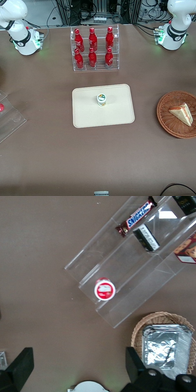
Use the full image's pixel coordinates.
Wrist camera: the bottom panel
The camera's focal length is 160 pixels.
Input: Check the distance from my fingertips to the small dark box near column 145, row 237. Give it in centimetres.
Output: 36.5 centimetres.
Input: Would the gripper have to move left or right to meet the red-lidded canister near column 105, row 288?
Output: Right.
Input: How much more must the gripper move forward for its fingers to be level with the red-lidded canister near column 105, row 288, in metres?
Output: 0.269 metres.
